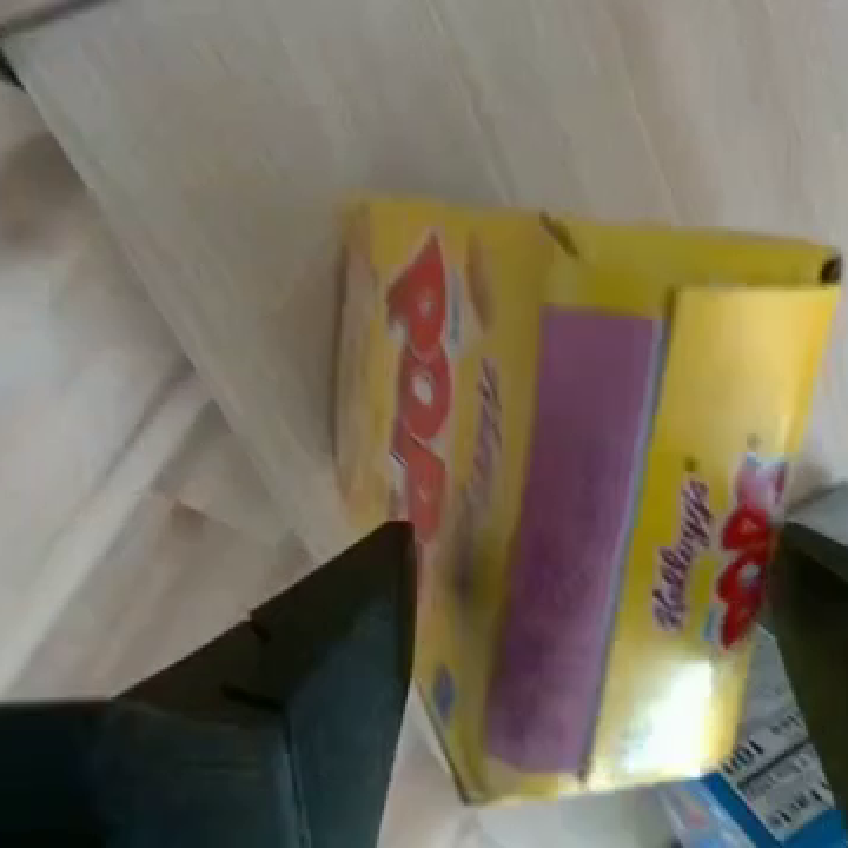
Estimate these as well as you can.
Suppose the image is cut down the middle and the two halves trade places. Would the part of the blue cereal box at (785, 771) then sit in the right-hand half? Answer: no
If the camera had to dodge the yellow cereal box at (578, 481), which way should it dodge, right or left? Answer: left
